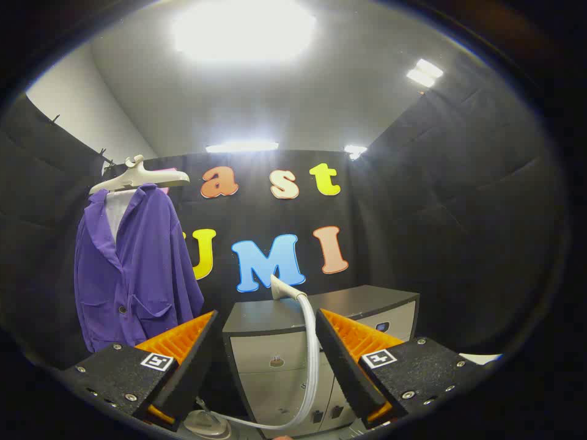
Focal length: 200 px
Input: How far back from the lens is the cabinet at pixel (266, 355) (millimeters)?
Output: Maybe 339 millimeters.
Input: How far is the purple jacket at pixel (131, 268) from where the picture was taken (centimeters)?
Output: I'd say 34.9 centimeters.
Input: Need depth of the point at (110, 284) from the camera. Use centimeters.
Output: The depth is 30.7 centimeters.
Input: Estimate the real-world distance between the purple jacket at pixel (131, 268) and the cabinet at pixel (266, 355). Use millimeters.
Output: ~407 millimeters
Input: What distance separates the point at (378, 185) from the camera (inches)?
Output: The camera is 36.0 inches from the point at (378, 185).
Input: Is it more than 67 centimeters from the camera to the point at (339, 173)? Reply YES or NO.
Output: YES.
